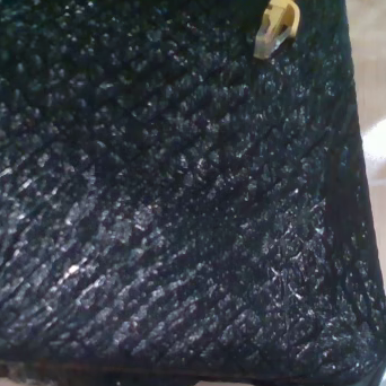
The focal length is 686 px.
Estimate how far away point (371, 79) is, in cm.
41.5
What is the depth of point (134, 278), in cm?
24.0
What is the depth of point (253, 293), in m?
0.247
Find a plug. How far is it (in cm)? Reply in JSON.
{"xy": [275, 28], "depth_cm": 29.4}
